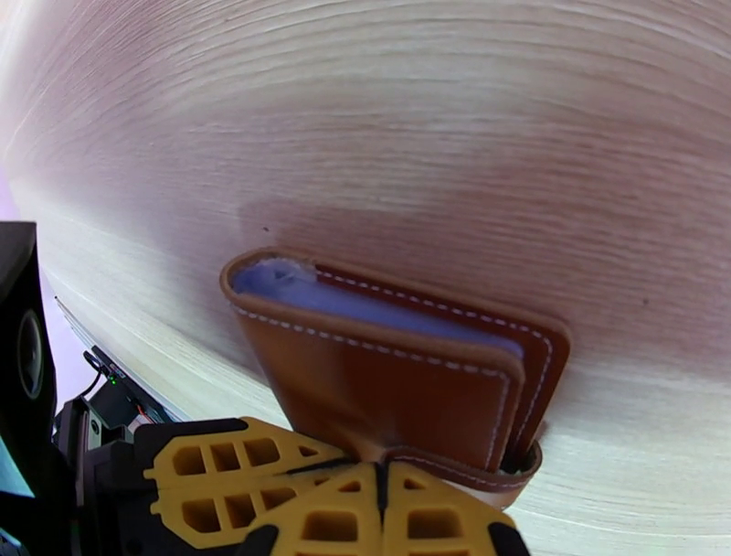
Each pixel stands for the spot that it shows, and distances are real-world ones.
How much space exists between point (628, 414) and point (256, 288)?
9.2 cm

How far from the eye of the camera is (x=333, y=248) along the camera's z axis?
0.277 ft

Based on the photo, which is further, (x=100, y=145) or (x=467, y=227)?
(x=100, y=145)

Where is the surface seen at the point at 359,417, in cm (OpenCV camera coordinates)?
(-0.4, 3.3, 9.3)

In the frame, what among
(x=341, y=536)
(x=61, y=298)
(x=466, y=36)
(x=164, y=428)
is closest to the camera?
(x=466, y=36)

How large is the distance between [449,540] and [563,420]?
0.139 ft

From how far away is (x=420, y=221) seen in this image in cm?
6.9

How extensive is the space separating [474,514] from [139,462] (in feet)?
0.302

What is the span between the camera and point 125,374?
0.382 m

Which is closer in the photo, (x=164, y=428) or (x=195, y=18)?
(x=195, y=18)

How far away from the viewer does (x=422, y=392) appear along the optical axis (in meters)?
0.075

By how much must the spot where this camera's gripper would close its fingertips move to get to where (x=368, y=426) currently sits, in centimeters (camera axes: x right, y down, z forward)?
(-0.4, -1.3, 0.4)

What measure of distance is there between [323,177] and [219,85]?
3.4 cm

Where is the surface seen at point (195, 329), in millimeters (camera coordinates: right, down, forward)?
(-81, 19, 156)

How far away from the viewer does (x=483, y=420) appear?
73 mm

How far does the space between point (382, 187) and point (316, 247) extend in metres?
0.025

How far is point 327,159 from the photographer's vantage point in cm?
7.1

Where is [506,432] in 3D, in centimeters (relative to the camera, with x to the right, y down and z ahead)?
(2.7, 3.1, 7.4)

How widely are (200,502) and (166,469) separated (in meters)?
0.014

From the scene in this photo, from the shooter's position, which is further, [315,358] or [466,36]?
[315,358]

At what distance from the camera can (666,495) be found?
7.8 cm

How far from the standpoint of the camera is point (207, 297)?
0.130 meters

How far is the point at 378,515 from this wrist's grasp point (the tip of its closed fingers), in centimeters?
2.3

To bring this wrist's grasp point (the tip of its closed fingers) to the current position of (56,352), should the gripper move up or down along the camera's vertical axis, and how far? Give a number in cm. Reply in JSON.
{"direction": "down", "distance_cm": 7.7}

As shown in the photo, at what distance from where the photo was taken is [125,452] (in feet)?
0.288

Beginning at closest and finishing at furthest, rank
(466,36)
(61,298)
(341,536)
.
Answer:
(466,36)
(341,536)
(61,298)

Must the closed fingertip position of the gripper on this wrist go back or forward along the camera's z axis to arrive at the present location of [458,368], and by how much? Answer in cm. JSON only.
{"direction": "back", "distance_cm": 2.2}
